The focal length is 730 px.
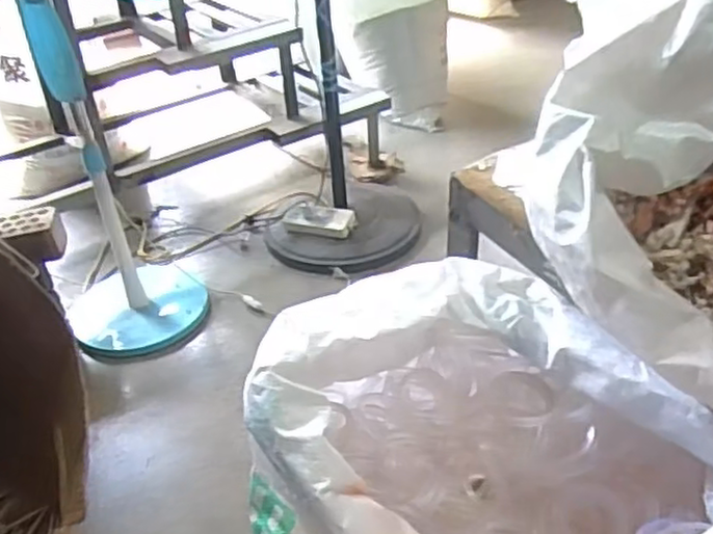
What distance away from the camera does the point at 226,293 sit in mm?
1868

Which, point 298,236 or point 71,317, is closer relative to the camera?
point 71,317

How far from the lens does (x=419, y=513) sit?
554 mm

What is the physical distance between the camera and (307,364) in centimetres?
56.0

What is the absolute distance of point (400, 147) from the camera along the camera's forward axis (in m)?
2.60

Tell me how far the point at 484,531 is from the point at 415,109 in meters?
2.25

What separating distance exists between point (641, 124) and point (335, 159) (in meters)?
1.50

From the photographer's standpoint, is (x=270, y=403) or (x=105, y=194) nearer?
(x=270, y=403)

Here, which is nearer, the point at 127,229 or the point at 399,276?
the point at 399,276

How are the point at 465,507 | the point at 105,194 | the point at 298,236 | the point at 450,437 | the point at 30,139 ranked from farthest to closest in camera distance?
the point at 30,139 → the point at 298,236 → the point at 105,194 → the point at 450,437 → the point at 465,507

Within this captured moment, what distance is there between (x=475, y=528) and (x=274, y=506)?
0.16m

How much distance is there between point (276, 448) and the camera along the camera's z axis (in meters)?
0.52

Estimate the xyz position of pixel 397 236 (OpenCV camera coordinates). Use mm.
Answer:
(106, -78, 1994)

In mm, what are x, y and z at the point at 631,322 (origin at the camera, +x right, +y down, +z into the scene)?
(164, 35, 448)

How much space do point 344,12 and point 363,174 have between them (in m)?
0.61

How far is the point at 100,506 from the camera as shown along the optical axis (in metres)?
1.38

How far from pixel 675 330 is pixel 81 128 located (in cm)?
140.6

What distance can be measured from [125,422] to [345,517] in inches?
43.49

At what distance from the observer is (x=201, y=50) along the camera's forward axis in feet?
6.11

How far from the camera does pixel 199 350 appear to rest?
1772 millimetres

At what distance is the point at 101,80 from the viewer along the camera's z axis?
1860mm

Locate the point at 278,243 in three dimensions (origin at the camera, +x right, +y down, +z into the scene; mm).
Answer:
(-224, -61, 2058)

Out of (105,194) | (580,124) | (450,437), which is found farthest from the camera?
(105,194)
